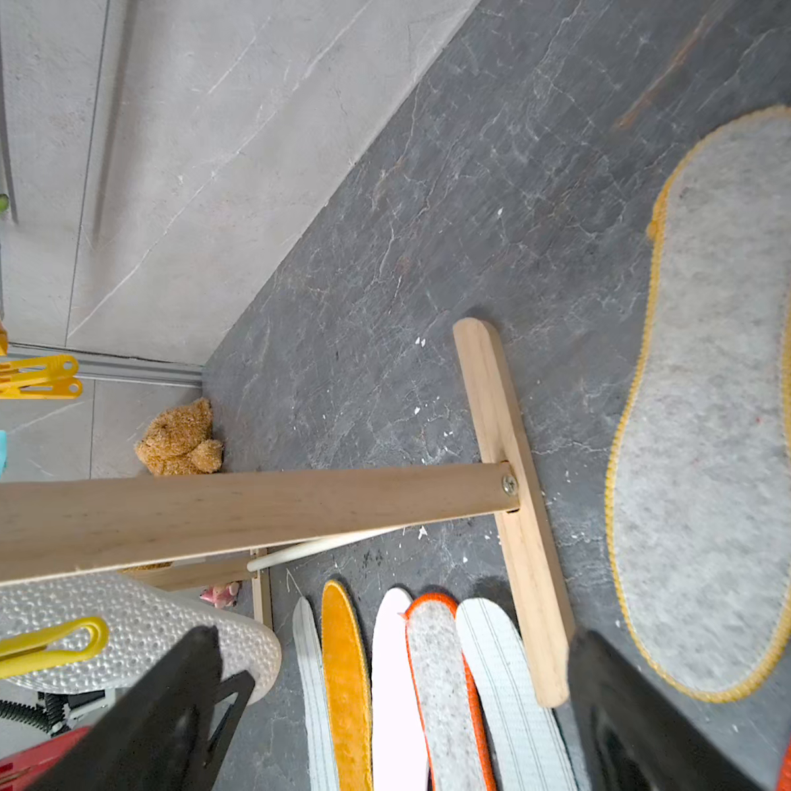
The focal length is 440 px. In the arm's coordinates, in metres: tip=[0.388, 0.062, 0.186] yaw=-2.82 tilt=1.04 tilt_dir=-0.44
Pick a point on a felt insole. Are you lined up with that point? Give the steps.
Felt insole: at (710, 506)
Going straight down, the gripper lands at: (691, 564)
Gap right in the image ≈ 0.010 m
Gap up in the image ≈ 0.024 m
Image right, in the arm's axes = (cos(yaw), sin(yaw)) = (cos(-2.82), sin(-2.82)) = (-0.949, -0.316)
Image up, in the arm's axes = (-sin(yaw), cos(yaw)) = (0.316, -0.949)
Move = gap right × image right + gap up × image up = 0.010 × (-0.949, -0.316) + 0.024 × (0.316, -0.949) = (-0.002, -0.026) m
Target = tip + move = (0.388, 0.062) + (-0.002, -0.026) = (0.386, 0.036) m
Length of the move = √((-0.002)² + (-0.026)²) = 0.026 m
Lined up (within 0.02 m)? 0.026 ≥ 0.02, so no
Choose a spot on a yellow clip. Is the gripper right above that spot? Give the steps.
Yellow clip: at (20, 654)
Going straight down, the gripper lands at: (691, 564)
Gap right in the image ≈ -0.170 m
Gap up in the image ≈ -0.033 m
Image right, in the arm's axes = (cos(yaw), sin(yaw)) = (cos(-2.82), sin(-2.82)) = (-0.949, -0.316)
Image up, in the arm's axes = (-sin(yaw), cos(yaw)) = (0.316, -0.949)
Move = gap right × image right + gap up × image up = -0.170 × (-0.949, -0.316) + (-0.033) × (0.316, -0.949) = (0.151, 0.085) m
Target = tip + move = (0.388, 0.062) + (0.151, 0.085) = (0.539, 0.147) m
Length of the move = √(0.151² + 0.085²) = 0.173 m
Lined up (within 0.02 m)? 0.173 ≥ 0.02, so no
